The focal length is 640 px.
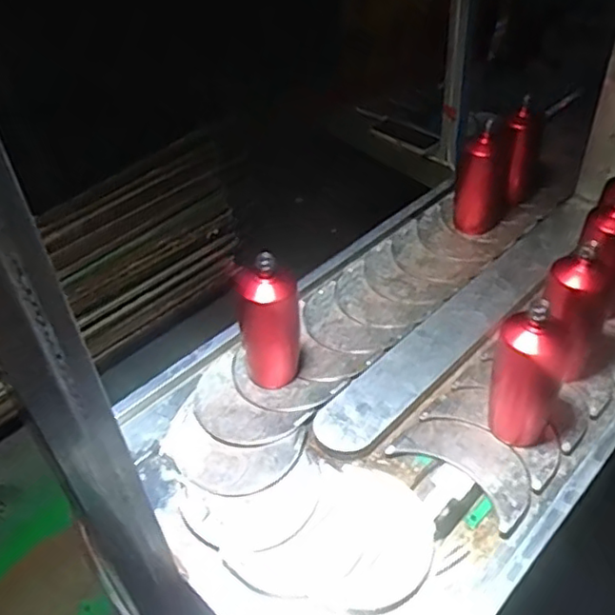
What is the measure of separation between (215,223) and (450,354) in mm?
1062

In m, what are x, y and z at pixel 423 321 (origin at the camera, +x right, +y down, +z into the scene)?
(0.181, 0.022, 1.008)

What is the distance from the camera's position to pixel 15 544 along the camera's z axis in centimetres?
138.1

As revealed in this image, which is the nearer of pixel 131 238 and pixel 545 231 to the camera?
pixel 545 231

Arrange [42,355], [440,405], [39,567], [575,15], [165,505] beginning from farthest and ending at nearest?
[575,15], [39,567], [440,405], [165,505], [42,355]

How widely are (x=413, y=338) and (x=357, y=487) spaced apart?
0.270m

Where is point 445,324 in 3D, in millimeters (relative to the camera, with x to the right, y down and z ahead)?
(214, 26, 1001)

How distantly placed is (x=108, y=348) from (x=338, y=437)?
103.0 centimetres

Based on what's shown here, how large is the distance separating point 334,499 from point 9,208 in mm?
533

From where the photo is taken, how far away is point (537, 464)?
2.640 ft

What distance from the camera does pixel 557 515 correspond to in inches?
28.96

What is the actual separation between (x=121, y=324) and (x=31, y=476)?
430 mm

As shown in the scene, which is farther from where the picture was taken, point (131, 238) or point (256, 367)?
point (131, 238)

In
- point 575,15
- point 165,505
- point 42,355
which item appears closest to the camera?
point 42,355

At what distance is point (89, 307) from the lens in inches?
62.89

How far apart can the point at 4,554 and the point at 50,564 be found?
106 millimetres

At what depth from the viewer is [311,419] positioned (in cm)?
86.7

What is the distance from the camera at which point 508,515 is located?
751 mm

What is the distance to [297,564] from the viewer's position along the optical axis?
28.44 inches

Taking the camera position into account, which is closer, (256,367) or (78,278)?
(256,367)

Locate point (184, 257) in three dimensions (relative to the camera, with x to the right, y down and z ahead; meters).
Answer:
(-0.345, -0.140, 1.804)

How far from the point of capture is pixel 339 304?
1.053 meters

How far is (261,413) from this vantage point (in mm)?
877
